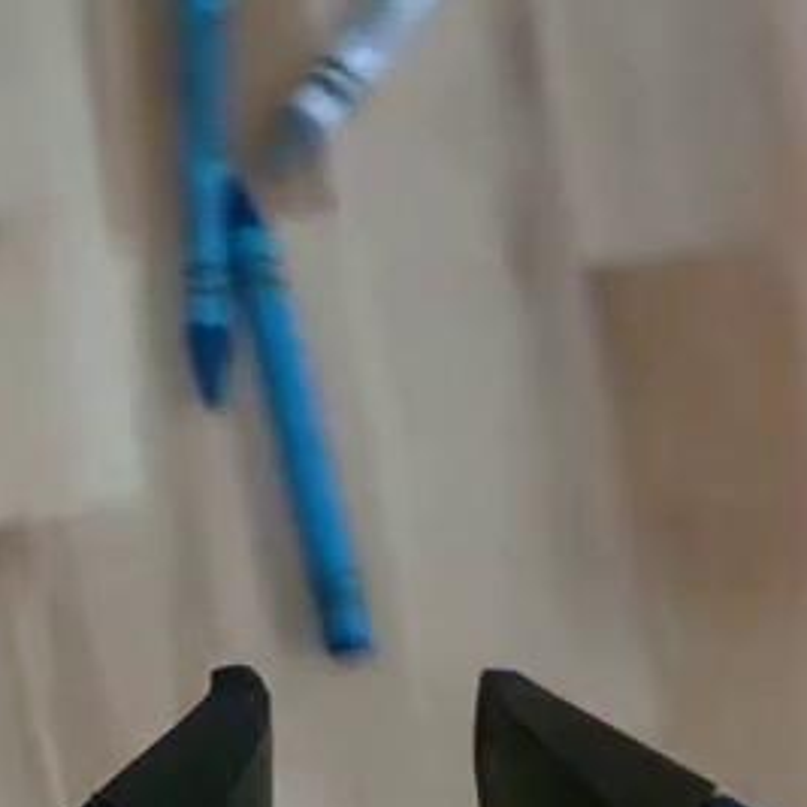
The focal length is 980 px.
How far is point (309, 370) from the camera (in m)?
0.186
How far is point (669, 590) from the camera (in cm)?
18.1
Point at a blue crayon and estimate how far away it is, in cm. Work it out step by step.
Location: (318, 512)
Endpoints: (237, 181), (354, 653)
Apparent span = sqrt((354 - 237)^2 + (653 - 181)^2) = 486 px
Real span: about 9.2 cm
Distance = focal length * real span / apparent span = 980 * 9.2 / 486 = 18.6 cm
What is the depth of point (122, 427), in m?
0.188
